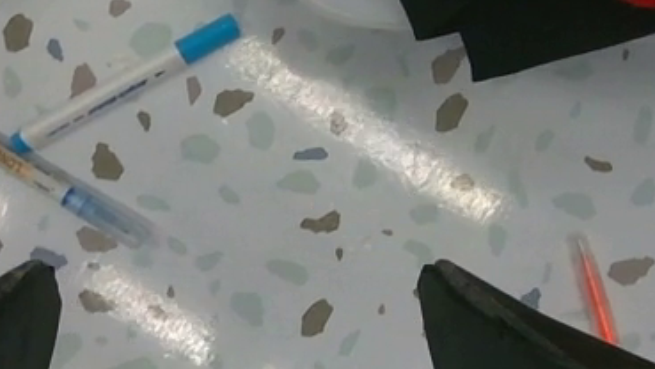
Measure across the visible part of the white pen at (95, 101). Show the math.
Physical span ≈ 12.3 cm
Endpoints: (13, 148), (236, 23)
Span in the image = √((236 - 13)² + (148 - 23)²) = 256 px
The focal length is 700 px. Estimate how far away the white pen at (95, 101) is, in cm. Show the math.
Distance from the camera = focal length × physical span / span in the image = 700 × 12.3 / 256 = 33.6 cm
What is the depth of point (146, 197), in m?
0.345
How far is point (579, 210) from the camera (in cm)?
33.7
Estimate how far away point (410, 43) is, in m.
0.336
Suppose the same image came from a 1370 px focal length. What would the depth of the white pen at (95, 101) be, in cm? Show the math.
Distance from the camera = focal length × physical span / span in the image = 1370 × 12.3 / 256 = 65.8 cm
